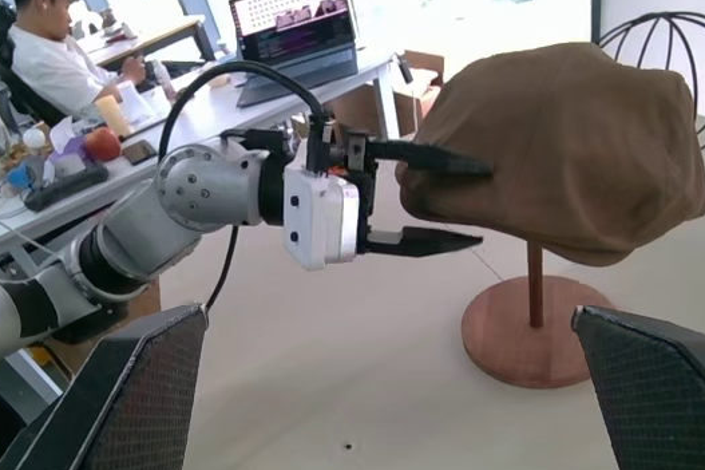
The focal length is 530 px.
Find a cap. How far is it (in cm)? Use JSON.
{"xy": [565, 151], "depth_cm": 32.3}
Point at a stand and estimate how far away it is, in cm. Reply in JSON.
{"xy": [534, 327], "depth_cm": 48.4}
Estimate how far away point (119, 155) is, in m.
1.30
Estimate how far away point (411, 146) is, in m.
0.34
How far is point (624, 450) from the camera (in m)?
0.09
